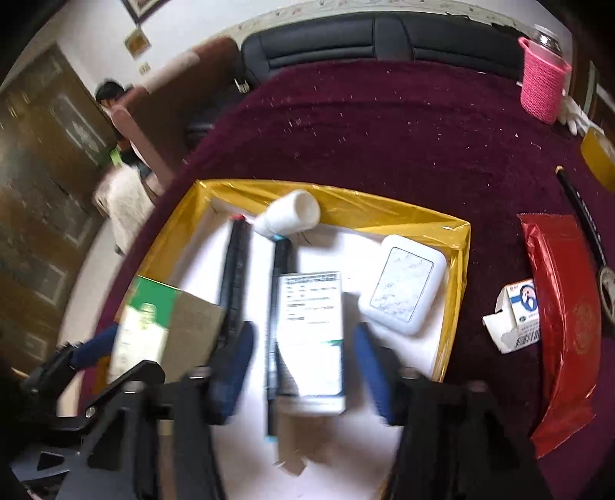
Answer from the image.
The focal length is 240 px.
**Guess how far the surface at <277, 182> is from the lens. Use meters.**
approx. 0.168 meters

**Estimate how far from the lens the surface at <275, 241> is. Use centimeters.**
approx. 18.1 centimeters

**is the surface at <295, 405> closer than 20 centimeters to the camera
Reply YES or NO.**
YES

